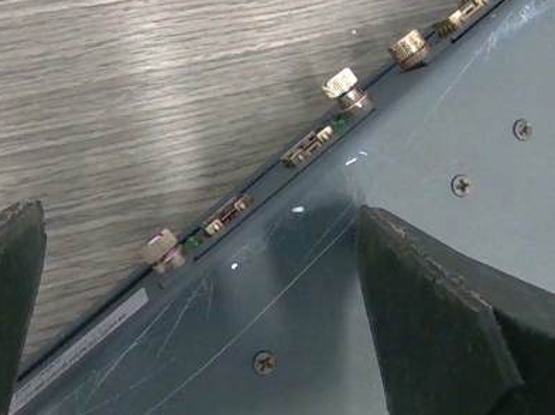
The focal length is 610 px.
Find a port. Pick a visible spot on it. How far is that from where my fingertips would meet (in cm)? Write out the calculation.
Where the fingertips would meet: pixel (198, 219), depth: about 14.9 cm
Port: pixel (223, 216), depth: about 16.8 cm
Ahead = object depth - fingertip depth = 16.8 - 14.9 = 1.9 cm
Right of the fingertips: about 0.7 cm
Down from the fingertips: about 0.2 cm
Straight-line distance = sqrt(ahead^2 + right^2 + down^2) = sqrt(1.9^2 + 0.7^2 + 0.2^2) = 2.0 cm
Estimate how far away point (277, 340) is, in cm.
15.0
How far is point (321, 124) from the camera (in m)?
0.192
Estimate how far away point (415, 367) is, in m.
0.108
